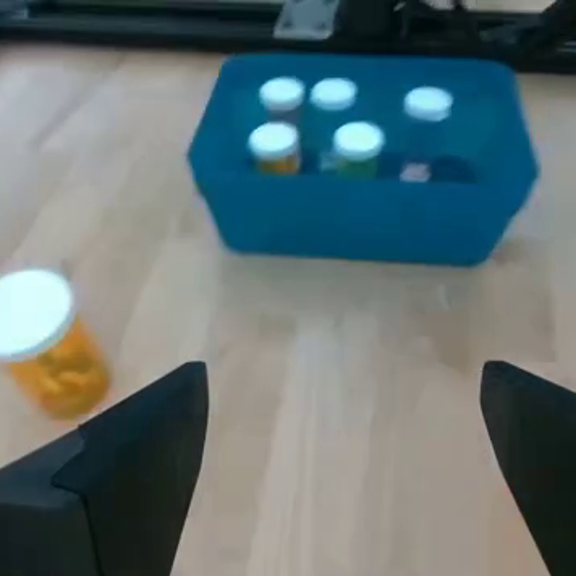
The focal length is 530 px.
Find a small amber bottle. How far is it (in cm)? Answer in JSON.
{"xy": [275, 136], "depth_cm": 29.3}
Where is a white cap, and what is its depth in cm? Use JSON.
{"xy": [16, 321], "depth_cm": 21.5}
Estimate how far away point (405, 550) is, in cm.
21.7
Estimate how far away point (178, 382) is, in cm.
9.5
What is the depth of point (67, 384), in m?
0.24
